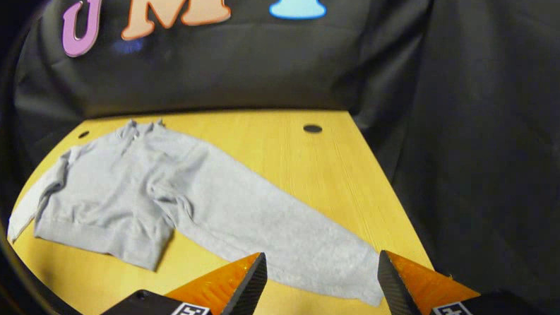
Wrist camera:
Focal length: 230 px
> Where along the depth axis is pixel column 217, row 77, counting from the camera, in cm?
65.1 cm
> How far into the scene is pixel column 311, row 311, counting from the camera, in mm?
222 mm
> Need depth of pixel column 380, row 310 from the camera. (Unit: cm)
20.9 cm
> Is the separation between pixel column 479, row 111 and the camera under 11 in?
nope
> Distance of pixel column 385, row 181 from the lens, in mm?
444 mm
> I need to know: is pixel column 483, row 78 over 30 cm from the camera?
yep
